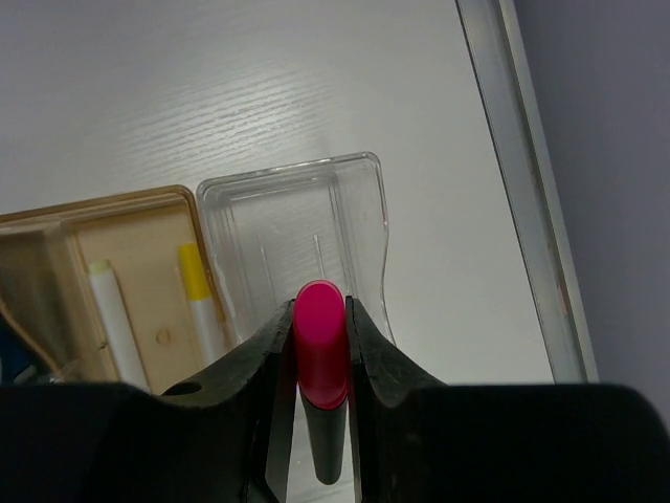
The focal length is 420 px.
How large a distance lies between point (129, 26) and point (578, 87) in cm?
26.7

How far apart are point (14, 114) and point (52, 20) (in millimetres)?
50

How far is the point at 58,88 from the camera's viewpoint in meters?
0.204

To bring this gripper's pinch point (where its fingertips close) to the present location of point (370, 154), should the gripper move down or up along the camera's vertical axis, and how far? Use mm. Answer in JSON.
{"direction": "up", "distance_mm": 79}

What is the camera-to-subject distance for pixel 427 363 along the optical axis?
28.3cm

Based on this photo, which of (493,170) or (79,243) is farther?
(493,170)

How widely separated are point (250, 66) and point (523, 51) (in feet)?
0.605

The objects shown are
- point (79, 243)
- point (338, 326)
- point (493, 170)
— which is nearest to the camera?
point (338, 326)

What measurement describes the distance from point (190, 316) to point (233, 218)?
0.061 m

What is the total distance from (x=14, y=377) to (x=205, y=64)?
6.86 inches

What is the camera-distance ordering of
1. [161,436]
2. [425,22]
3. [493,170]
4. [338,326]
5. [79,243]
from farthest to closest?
[493,170], [425,22], [79,243], [338,326], [161,436]

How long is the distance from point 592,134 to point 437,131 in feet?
0.341

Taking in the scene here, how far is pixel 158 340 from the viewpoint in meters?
0.232

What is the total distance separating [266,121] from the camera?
0.759 feet

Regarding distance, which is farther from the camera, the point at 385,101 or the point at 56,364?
the point at 385,101

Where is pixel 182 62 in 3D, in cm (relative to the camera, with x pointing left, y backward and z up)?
(8.1, -21.7, 10.1)

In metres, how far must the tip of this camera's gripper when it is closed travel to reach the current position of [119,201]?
0.091

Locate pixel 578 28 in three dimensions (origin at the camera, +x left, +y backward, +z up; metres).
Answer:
(-0.147, -0.248, 0.137)

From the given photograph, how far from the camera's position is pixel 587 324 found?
0.338 metres

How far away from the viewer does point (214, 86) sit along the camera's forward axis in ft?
0.729

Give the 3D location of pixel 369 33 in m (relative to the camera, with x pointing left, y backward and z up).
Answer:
(-0.019, -0.239, 0.129)

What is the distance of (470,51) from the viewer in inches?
10.35

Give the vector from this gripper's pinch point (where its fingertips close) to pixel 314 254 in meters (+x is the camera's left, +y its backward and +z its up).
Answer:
(0.008, -0.099, 0.020)

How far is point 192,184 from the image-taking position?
22.7 cm

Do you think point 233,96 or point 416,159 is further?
point 416,159

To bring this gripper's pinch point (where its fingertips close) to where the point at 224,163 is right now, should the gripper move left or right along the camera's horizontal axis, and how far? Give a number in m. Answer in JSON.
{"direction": "left", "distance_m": 0.057}

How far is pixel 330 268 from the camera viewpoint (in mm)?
251
